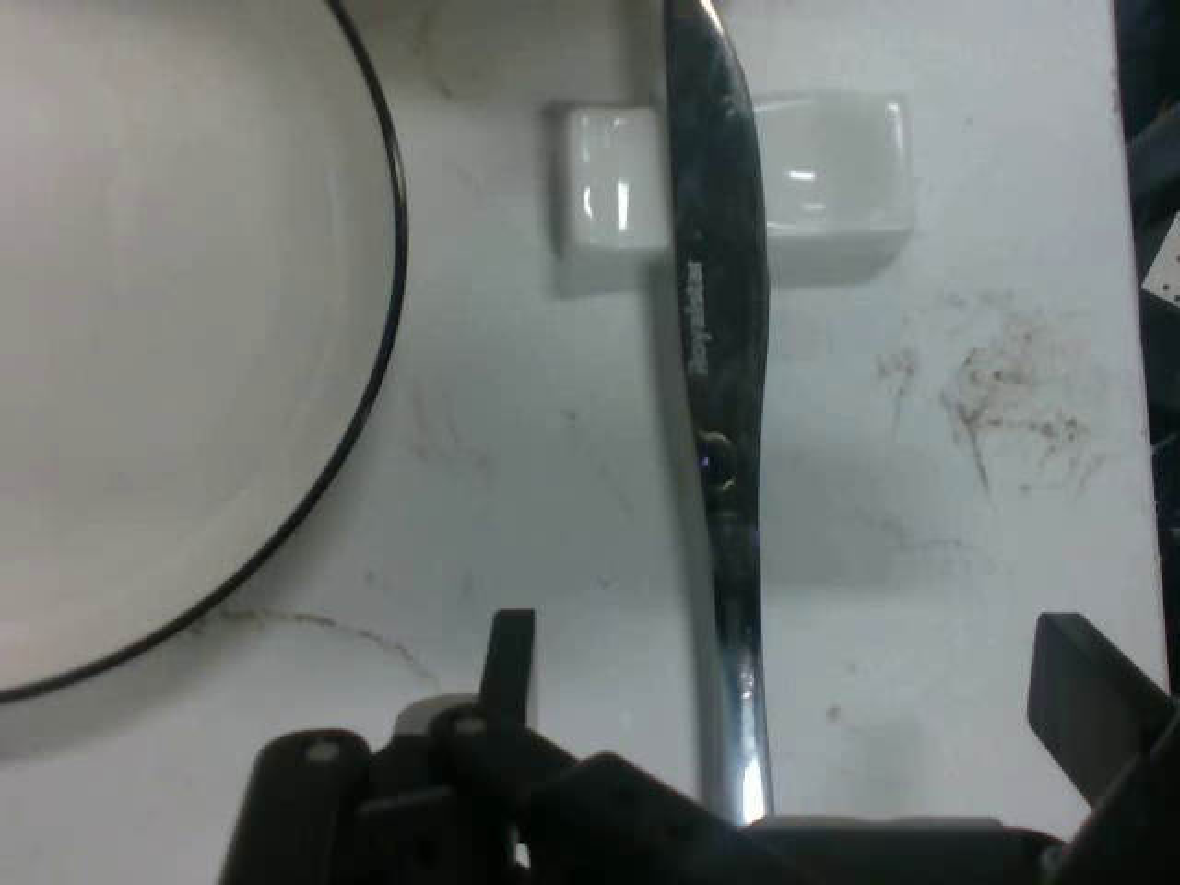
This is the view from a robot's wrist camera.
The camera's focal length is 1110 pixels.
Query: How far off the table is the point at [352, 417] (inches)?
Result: 1.0 inches
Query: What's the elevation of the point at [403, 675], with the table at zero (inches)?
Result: 0.0 inches
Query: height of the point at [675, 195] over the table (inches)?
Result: 0.6 inches
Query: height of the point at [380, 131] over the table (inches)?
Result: 0.8 inches
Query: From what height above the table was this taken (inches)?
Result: 9.3 inches
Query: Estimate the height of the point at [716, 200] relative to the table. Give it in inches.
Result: 0.7 inches
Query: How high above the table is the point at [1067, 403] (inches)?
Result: 0.0 inches
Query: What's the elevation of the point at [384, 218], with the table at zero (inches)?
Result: 0.8 inches
